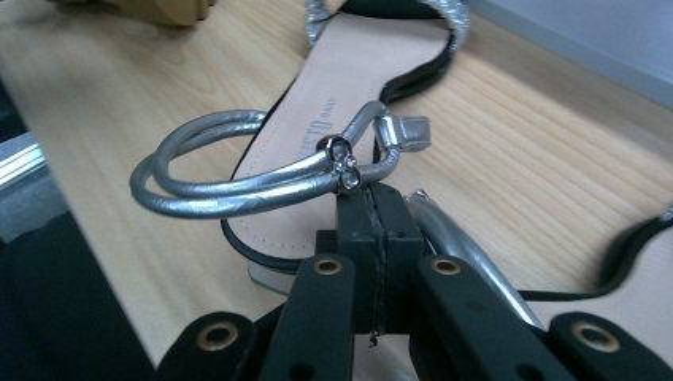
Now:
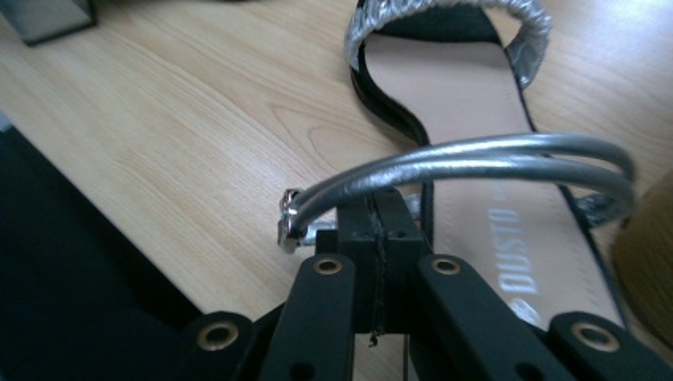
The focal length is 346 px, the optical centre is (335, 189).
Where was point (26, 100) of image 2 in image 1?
[120, 232]
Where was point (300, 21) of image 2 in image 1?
[464, 168]
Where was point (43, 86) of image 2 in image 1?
[141, 212]
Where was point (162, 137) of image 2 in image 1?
hidden
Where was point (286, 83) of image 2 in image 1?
hidden
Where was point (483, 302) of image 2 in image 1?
on the gripper
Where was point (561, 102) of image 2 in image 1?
out of view
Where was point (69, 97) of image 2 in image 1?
[170, 237]
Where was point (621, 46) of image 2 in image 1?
out of view
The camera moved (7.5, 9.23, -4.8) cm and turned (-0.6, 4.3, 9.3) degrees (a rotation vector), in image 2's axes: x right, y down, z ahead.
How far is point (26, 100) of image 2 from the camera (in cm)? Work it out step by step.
Match in image 1: (120, 232)
Lens distortion: small
With the camera's turn undone = (120, 232) rotated by (0.6, -4.3, -9.3) degrees = (93, 268)
Shift in y = 268 − 100 = 168 px
Pixels from centre = 268 − 189 = 79 px
Depth = (focal length × move down − pixels from centre × move ahead) ÷ shift = (346 × 9.23 − 79 × (-4.8)) ÷ 168 = (3193.58 − (-379.2)) ÷ 168 = 3572.78 ÷ 168 = 21.3 cm
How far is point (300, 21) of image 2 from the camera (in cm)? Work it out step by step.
Match in image 1: (464, 168)
Lens distortion: small
With the camera's turn undone = (464, 168) rotated by (0.6, -4.3, -9.3) degrees = (430, 147)
Shift in x = 430 − 300 = 130 px
Pixels from centre = 430 − 335 = 95 px
Depth = (focal length × move right − pixels from centre × move ahead) ÷ shift = (346 × 7.5 − 95 × (-4.8)) ÷ 130 = (2595 − (-456)) ÷ 130 = 3051 ÷ 130 = 23.5 cm
